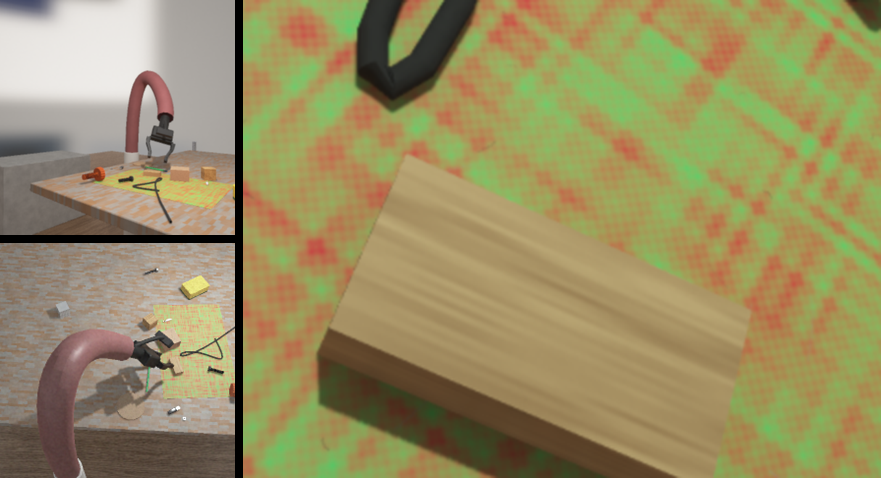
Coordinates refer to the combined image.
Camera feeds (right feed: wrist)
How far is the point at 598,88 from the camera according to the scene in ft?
0.612

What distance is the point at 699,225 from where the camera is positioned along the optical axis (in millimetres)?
184

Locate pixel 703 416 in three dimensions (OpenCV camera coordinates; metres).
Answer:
(0.022, 0.028, 0.150)

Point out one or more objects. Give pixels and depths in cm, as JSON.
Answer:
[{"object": "block", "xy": [542, 333], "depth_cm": 14.5}]

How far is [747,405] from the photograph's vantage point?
0.174 metres

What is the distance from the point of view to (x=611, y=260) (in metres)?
0.154

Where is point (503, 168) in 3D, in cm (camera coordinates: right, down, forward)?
(-1.1, -1.3, 17.3)

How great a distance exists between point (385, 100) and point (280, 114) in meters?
0.020

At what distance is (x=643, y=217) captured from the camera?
0.180m

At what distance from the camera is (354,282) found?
0.138 m

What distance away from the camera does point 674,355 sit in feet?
0.500

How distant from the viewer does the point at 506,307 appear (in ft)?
0.475
